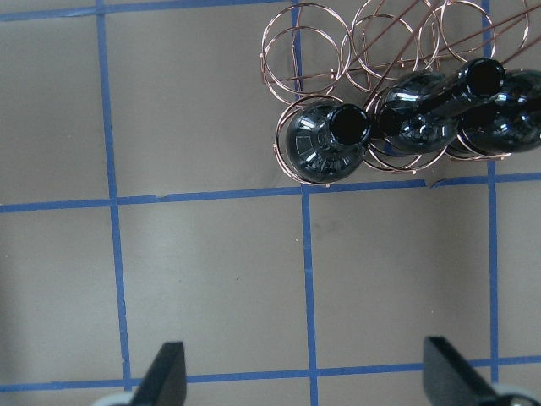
Operator: Need depth of point (42,19) from the camera. Use centimeters. A rough figure will do.
Robot: 49
Operator: How far away does point (229,203) sit from the point where this was shot, in centimeters? A rough figure will do.
Robot: 50
Operator: What's the z-distance of the wine basket located at (363,58) from the camera, in centimeters? A rough figure will do.
Robot: 49
Operator: What's the camera's distance to point (449,195), in centimeters? A rough figure will do.
Robot: 50
Operator: What's the camera's distance to point (364,270), in centimeters? A rough figure will do.
Robot: 50
Operator: Find the distance between point (347,260) and the camera. Use centimeters. A rough figure will do.
Robot: 50
Operator: what depth is point (3,174) at
Use centimeters. A rough figure will do.
Robot: 50
